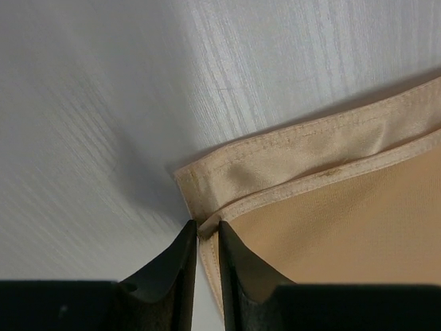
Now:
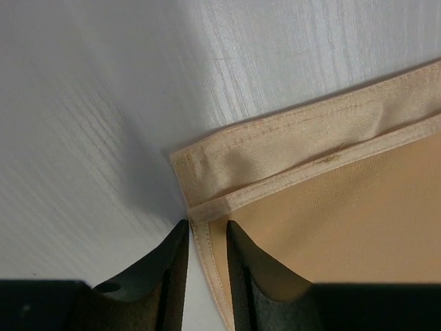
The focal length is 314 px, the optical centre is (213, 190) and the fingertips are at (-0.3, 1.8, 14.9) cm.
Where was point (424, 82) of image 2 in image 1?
[426, 98]
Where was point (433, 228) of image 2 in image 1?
[435, 233]
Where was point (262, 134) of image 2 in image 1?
[263, 149]
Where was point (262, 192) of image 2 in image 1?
[263, 201]
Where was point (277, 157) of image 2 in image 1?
[278, 169]
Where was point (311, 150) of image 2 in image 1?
[313, 163]
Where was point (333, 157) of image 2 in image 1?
[334, 171]
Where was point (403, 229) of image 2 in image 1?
[406, 235]
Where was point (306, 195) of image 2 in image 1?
[308, 204]
